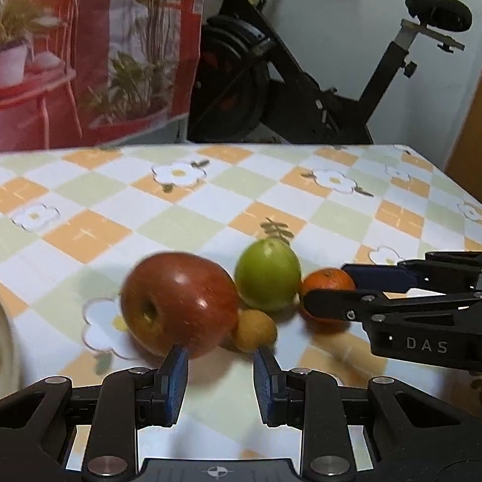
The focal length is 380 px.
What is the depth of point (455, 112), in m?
1.093
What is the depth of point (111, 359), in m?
0.213
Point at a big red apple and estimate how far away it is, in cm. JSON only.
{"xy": [179, 298], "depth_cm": 18.8}
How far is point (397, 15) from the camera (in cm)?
100.8
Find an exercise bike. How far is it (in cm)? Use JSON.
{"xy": [235, 95], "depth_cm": 125.0}
